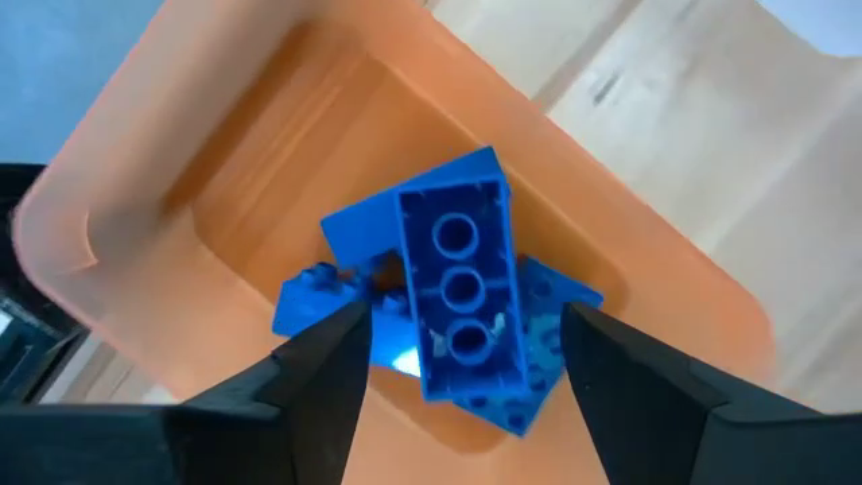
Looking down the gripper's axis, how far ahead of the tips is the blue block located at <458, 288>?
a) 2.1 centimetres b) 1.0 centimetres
a)
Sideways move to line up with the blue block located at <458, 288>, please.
0.3 centimetres to the left
